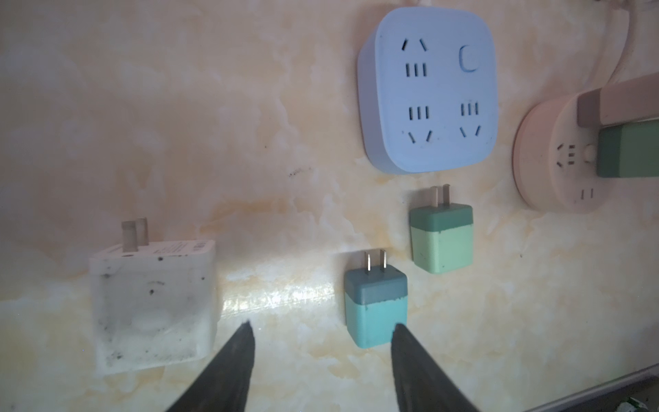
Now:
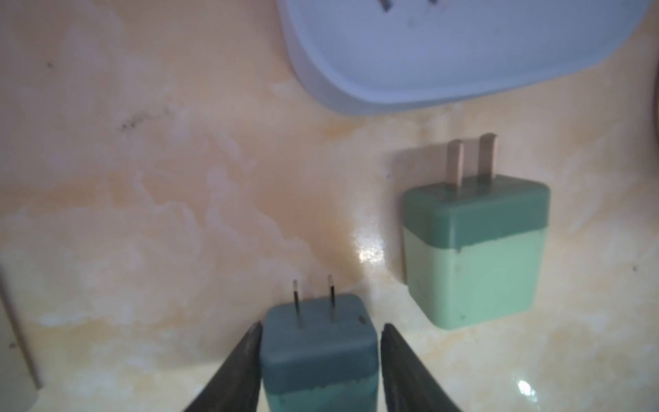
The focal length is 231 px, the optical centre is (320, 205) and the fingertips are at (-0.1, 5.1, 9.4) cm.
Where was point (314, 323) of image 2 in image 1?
[374, 273]
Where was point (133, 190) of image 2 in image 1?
[288, 205]
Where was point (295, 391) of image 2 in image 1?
[372, 303]
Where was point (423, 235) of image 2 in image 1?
[422, 227]
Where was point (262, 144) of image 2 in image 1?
[349, 185]
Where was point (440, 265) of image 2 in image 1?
[432, 239]
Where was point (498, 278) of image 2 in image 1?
[456, 246]
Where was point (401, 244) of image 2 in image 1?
[410, 236]
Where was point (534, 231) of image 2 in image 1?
[468, 225]
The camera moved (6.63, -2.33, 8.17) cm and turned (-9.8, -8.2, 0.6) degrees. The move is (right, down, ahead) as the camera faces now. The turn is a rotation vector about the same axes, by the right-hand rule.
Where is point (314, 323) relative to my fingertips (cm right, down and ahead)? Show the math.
Match in image 1: (374, 273)
Lens distortion: small
Corrected for the turn = (374, 273) rotated by (9.8, 8.2, -0.6) degrees = (408, 233)
Parallax in x = 408 - 314 = 94 px
Pixels from centre = 408 - 320 = 88 px
Depth = (focal length × move right - pixels from centre × move ahead) / parallax = (231 × 6.63 - 88 × 8.17) / 94 = (1531.53 - 718.96) / 94 = 812.57 / 94 = 8.6 cm
Right of the camera ≈ -0.2 cm
Down from the camera ≈ 4.1 cm
From the fingertips = (right, down, depth) - fingertips = (-0.2, 4.1, 8.6) - (-0.1, 5.1, 9.4) = (-0.1, -1.0, -0.8) cm
Between the fingers? maybe
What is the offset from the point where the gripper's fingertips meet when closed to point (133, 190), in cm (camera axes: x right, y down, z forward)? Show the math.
Match in image 1: (288, 205)
Lens distortion: small
Corrected for the turn = (288, 205) rotated by (9.8, 8.2, -0.6) degrees = (321, 165)
Parallax in x = 321 - 133 = 188 px
Pixels from centre = 321 - 320 = 1 px
Depth = (focal length × move right - pixels from centre × move ahead) / parallax = (231 × 6.63 - 1 × 8.17) / 188 = (1531.53 - 8.17) / 188 = 1523.36 / 188 = 8.1 cm
Right of the camera = (x - centre x) × depth / focal length = (133 - 320) × 8.1 / 231 = -6.6 cm
Down from the camera = (y - centre y) × depth / focal length = (190 - 205) × 8.1 / 231 = -0.5 cm
From the fingertips = (right, down, depth) - fingertips = (-6.6, -0.5, 8.1) - (-0.1, 5.1, 9.4) = (-6.5, -5.6, -1.3) cm
Between the fingers? no
